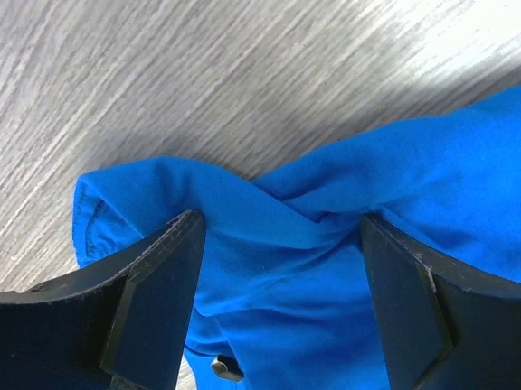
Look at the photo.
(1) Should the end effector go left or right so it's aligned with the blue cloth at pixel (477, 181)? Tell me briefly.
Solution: Right!
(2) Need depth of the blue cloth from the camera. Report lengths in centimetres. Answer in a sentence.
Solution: Its depth is about 13.0 centimeters.
